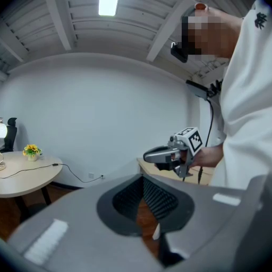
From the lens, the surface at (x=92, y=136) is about 45.6 in away.
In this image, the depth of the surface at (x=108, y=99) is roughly 47.2 in.
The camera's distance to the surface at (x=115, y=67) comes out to 46.5 in.
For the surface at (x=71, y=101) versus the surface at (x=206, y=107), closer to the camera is the surface at (x=71, y=101).
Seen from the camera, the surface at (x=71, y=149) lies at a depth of 42.2 in.
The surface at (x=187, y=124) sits 65.8 in from the camera.
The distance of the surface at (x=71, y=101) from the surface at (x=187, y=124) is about 92.8 in.
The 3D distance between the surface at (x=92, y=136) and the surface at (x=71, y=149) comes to 16.2 in.
